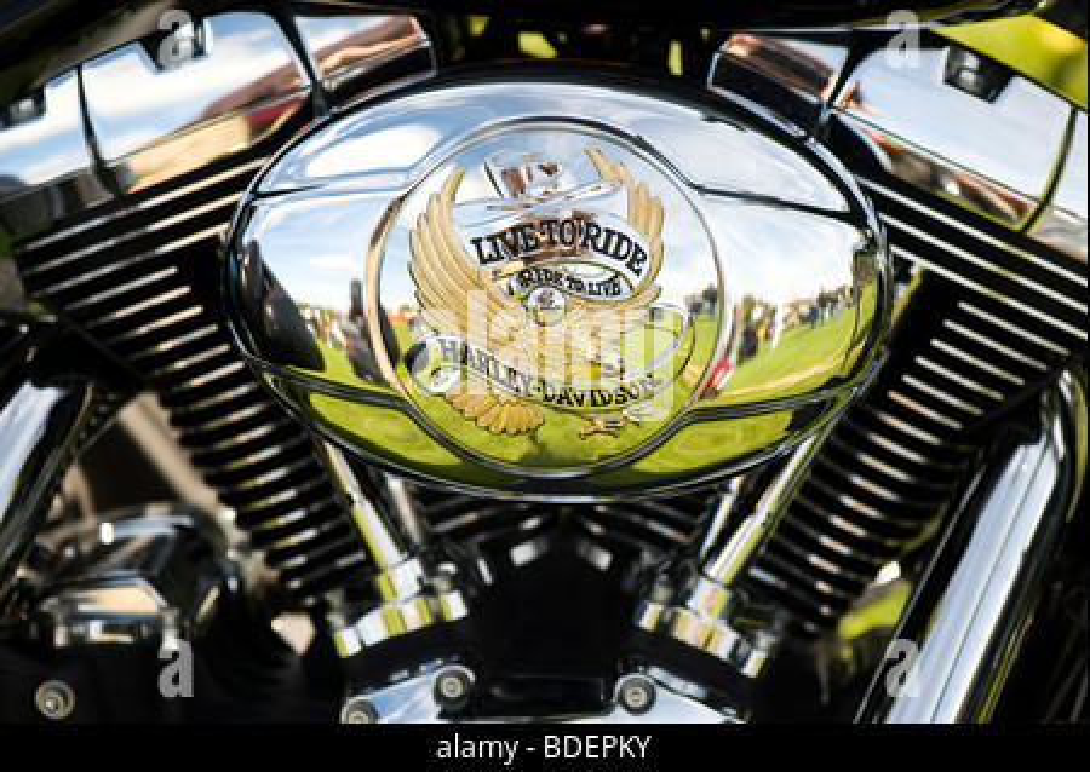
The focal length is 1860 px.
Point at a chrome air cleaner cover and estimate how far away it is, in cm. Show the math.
Location: (558, 284)
Endpoints: (228, 274), (887, 294)
Span in pixels = √((887 - 228)² + (294 - 274)²) = 659 px
Actual span ≈ 23.1 cm
Distance = focal length · actual span / span in pixels = 1860 · 23.1 / 659 = 65.2 cm
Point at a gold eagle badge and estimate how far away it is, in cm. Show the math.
Location: (541, 306)
Endpoints: (454, 407), (645, 185)
Span in pixels = √((645 - 454)² + (407 - 185)²) = 293 px
Actual span ≈ 10.2 cm
Distance = focal length · actual span / span in pixels = 1860 · 10.2 / 293 = 64.8 cm
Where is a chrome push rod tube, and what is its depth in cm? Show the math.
Location: (723, 572)
Endpoints: (689, 644), (827, 427)
Span in pixels = √((827 - 689)² + (644 - 427)²) = 257 px
Actual span ≈ 10.8 cm
Distance = focal length · actual span / span in pixels = 1860 · 10.8 / 257 = 78.2 cm
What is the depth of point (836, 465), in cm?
78.4
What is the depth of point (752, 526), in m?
0.771
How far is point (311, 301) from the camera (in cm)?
65.8
